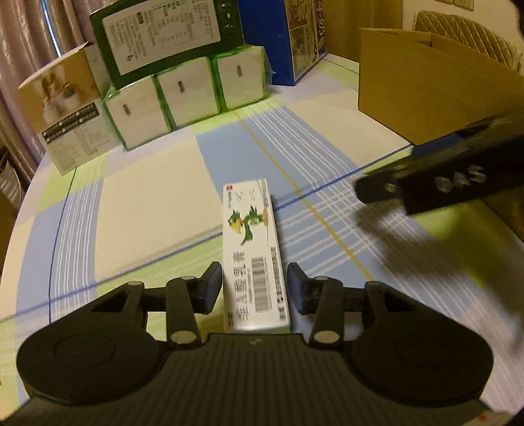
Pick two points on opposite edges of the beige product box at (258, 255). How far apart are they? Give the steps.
Actual size ≈ 3.6 cm
Edge pixels: (223, 257), (279, 255)
Apparent size = √((279 - 223)² + (257 - 255)²) = 56 px
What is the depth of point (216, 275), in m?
0.130
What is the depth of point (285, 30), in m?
0.328
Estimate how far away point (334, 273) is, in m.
0.171
